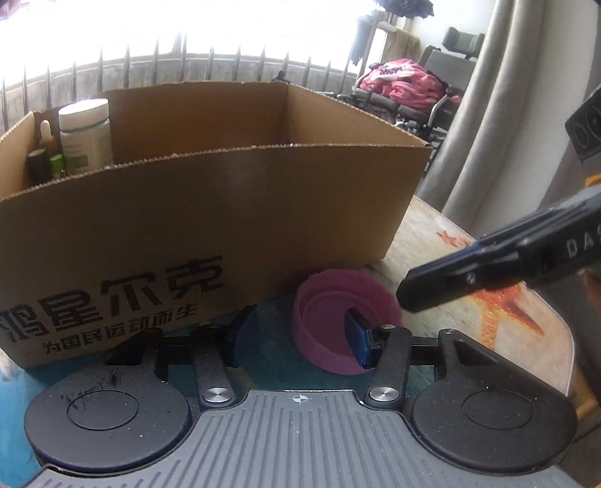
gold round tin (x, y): no gold round tin in this image
farther one between point (x=477, y=149) and point (x=332, y=45): point (x=332, y=45)
curtain pixel: (x=507, y=113)
pink round lid position in the image: (x=338, y=300)
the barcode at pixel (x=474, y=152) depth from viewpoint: not in frame
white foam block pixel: can't see any white foam block
